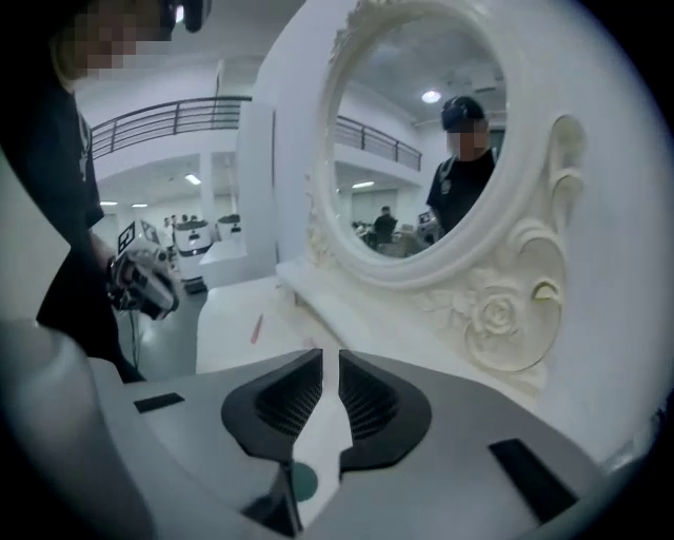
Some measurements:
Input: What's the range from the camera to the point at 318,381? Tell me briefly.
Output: It's roughly 9.8 centimetres from the lens.
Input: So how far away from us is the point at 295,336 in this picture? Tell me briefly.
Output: Its depth is about 37.4 centimetres.
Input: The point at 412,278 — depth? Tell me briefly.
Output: 24.8 centimetres.
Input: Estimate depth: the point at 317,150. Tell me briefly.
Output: Maybe 43.2 centimetres.
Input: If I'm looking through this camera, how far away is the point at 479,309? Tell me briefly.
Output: Its depth is about 16.4 centimetres.
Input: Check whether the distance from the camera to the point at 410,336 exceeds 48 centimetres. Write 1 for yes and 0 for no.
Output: 0
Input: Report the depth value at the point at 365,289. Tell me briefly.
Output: Depth: 36.2 centimetres.
